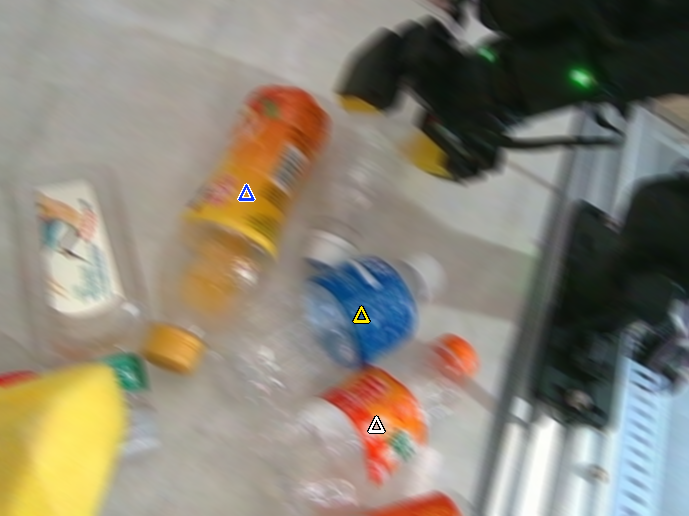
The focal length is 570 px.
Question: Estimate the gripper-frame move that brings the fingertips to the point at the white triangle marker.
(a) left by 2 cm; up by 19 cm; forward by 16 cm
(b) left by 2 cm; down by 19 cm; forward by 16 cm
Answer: b

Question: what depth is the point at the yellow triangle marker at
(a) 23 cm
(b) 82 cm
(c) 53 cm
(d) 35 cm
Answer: d

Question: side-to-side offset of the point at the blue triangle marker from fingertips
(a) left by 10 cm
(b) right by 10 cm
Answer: a

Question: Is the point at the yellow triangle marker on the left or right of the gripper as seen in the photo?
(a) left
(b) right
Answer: a

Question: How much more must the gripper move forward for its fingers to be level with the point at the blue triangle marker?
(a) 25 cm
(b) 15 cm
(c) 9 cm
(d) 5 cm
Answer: a

